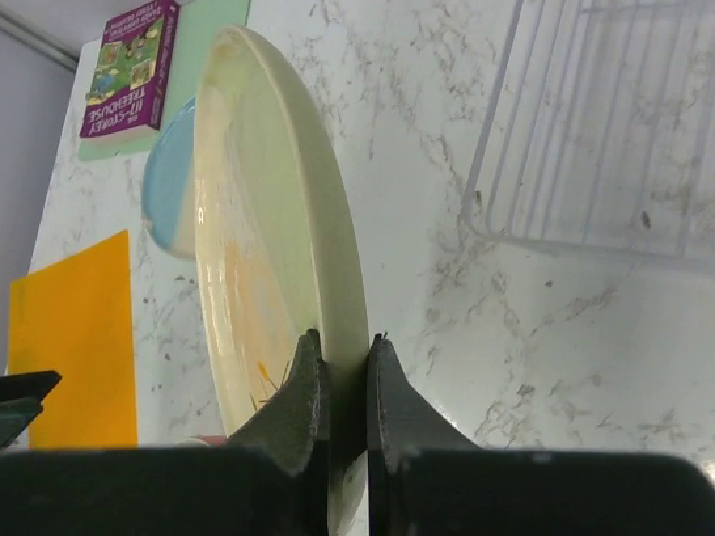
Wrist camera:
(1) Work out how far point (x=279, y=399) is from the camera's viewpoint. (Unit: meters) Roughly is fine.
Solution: About 0.10 meters.
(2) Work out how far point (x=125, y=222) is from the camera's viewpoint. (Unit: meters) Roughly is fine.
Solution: About 0.68 meters.
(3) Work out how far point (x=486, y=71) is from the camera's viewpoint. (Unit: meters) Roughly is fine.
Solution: About 0.46 meters.
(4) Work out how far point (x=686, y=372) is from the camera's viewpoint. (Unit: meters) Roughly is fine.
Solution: About 0.33 meters.
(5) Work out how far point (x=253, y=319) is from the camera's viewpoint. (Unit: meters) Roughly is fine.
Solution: About 0.24 meters.
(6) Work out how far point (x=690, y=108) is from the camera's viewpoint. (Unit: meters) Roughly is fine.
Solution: About 0.37 meters.
